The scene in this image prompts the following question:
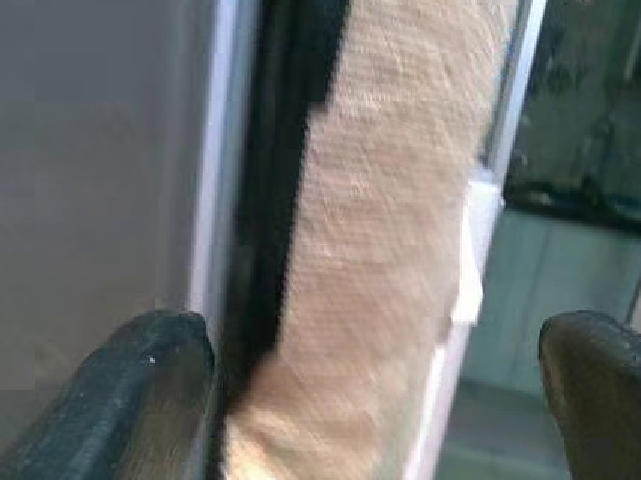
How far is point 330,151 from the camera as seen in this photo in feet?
0.325

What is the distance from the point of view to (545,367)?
0.332 ft

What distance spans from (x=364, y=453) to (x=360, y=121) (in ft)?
0.213

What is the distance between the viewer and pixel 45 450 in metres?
0.061

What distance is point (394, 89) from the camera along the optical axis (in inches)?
3.94

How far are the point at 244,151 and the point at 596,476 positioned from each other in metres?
0.072

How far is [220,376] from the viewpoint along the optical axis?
0.367 ft

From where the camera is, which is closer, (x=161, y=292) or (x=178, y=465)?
(x=178, y=465)

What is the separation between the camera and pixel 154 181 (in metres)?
0.114

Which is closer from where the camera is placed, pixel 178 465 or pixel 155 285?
pixel 178 465

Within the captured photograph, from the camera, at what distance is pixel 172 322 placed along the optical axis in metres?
0.095

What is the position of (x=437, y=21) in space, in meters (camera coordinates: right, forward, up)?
(0.019, 0.100, 0.035)

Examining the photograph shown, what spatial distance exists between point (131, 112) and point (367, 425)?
0.240ft

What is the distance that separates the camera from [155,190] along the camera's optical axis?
0.375 feet

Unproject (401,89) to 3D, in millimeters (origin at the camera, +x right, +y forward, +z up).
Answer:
(13, 100, 24)

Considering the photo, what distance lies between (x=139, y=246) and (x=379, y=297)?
47mm

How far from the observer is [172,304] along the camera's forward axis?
0.118 meters

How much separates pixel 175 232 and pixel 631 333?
0.077 meters

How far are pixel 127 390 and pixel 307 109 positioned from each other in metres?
0.051

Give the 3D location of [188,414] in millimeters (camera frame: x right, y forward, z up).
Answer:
(-22, 100, -29)
